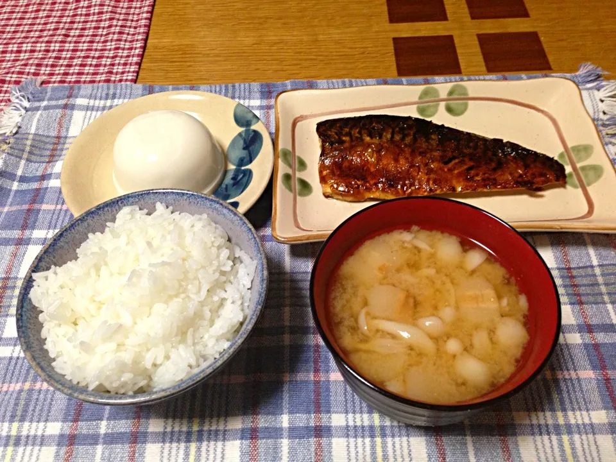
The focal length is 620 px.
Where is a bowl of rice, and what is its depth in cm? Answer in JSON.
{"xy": [141, 297], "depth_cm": 28.3}
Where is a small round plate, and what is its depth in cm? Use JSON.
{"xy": [199, 104], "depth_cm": 42.1}
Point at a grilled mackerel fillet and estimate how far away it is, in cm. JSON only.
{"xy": [422, 160], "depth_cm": 39.3}
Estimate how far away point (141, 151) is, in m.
0.373
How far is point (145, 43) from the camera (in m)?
0.512
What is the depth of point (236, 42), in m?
0.511
